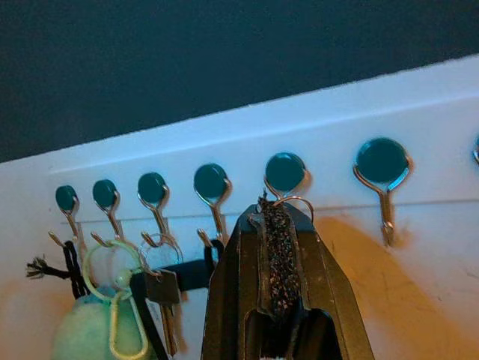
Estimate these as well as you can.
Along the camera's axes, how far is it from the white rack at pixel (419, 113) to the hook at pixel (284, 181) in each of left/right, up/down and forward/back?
Left 0.050 m / down 0.027 m / forward 0.025 m

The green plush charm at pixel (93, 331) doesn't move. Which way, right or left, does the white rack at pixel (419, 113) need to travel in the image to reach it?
Left

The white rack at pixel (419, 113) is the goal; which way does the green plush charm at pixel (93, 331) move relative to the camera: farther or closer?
Closer

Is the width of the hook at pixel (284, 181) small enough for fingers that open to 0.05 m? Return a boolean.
True

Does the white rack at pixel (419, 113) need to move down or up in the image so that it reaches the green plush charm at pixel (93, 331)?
Down

